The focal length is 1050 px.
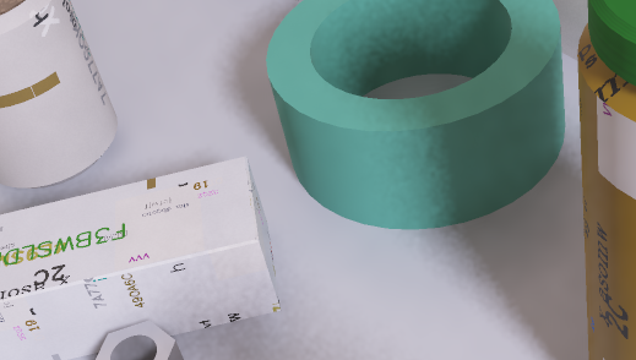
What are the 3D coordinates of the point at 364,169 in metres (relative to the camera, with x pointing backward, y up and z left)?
(-0.375, 0.004, -0.016)

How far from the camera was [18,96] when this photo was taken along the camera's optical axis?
409mm

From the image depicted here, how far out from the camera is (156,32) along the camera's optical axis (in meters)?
0.522

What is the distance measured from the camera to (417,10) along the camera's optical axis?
1.422ft

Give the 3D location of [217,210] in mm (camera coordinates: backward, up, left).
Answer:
(-362, -10, 35)

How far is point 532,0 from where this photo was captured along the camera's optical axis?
15.67 inches

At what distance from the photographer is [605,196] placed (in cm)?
25.1

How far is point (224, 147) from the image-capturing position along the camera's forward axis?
0.445m

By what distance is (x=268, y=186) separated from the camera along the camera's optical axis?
0.422m

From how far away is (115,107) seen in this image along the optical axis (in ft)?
1.580

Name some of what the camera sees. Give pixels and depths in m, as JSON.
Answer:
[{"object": "jar", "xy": [10, 54], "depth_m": 0.397}, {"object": "nut", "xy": [134, 352], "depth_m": 0.363}, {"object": "box", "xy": [9, 292], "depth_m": 0.351}]
